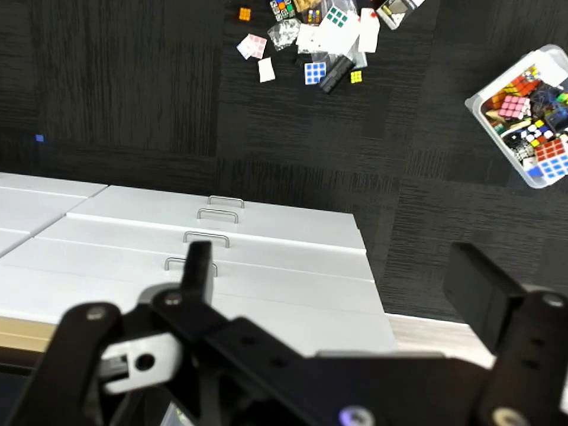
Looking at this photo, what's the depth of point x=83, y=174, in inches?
58.9 inches
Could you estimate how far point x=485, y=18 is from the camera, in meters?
1.289 meters
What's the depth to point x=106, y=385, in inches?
3.9 inches
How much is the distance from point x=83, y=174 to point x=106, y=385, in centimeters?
156.2 centimeters
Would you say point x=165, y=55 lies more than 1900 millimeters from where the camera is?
Nope
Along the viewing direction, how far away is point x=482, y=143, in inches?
55.4 inches
